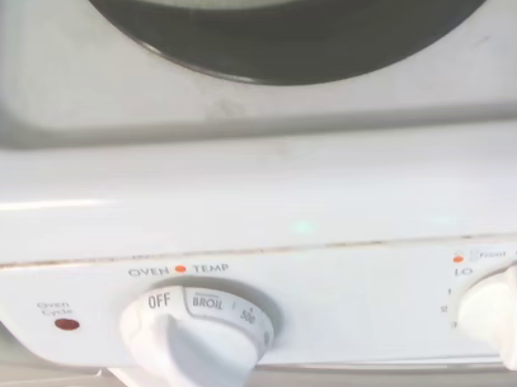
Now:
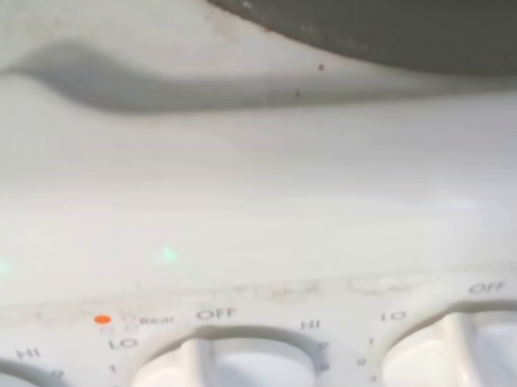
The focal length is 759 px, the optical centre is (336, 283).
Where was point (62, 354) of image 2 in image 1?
out of view
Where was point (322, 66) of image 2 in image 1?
out of view
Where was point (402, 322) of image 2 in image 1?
out of view
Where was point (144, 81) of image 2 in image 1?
out of view
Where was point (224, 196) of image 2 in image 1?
out of view
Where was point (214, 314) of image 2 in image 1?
out of view
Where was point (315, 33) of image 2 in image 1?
out of view
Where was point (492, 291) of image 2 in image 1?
out of view
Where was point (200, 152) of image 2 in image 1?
out of view
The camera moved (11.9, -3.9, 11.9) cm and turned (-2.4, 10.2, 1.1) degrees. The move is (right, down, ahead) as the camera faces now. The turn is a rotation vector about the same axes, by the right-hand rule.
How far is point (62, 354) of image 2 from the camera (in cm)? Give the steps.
Same point in image 1: out of view, so can't triangulate
Depth ≈ 19.2 cm
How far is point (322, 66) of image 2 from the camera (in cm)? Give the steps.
Same point in image 1: out of view, so can't triangulate
Depth ≈ 17.3 cm
